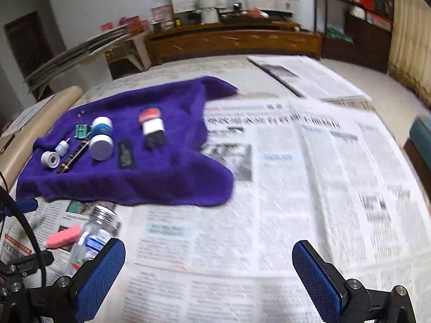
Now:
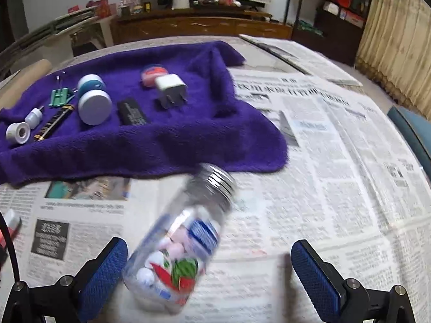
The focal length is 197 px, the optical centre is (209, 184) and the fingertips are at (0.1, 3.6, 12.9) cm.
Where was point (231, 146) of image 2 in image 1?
[178, 186]
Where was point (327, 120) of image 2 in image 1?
[298, 149]
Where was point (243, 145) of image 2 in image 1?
[188, 185]
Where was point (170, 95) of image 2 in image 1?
[152, 138]
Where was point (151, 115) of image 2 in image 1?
[138, 155]
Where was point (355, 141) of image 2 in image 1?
[324, 170]
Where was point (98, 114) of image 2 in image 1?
[103, 153]
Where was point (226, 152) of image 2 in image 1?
[175, 190]
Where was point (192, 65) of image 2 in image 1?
[182, 103]
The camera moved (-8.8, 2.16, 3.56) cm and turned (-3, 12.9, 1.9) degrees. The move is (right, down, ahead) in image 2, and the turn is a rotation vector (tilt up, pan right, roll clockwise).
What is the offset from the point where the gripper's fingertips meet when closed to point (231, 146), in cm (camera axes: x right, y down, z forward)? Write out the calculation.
Match in image 1: (178, 186)
Lens distortion: small
Corrected for the turn = (178, 186) rotated by (3, -12.9, -1.9) degrees = (130, 177)
Parallax in x = 130 − 231 = -101 px
Pixels from centre = 130 − 209 = -79 px
Depth = (focal length × move right − pixels from centre × move ahead) / parallax = (197 × (-8.8) − (-79) × 3.56) / (-101) = (-1733.6 − (-281.24)) / (-101) = -1452.36 / (-101) = 14.4 cm
Right of the camera ≈ 1.7 cm
Down from the camera ≈ -2.9 cm
Offset = (right, down, depth) − fingertips = (1.7, -2.9, 14.4) − (0.1, 3.6, 12.9) = (1.6, -6.5, 1.5) cm
Would closing now pinch that exact spot? no
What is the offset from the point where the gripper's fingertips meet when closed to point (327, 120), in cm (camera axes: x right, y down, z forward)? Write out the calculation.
Match in image 1: (298, 149)
Lens distortion: too large to triangulate
Estimated depth ≈ 19.9 cm
Right of the camera ≈ 14.5 cm
Down from the camera ≈ -7.9 cm
Offset = (right, down, depth) − fingertips = (14.5, -7.9, 19.9) − (0.1, 3.6, 12.9) = (14.4, -11.5, 7.0) cm
Would closing now pinch that exact spot? no
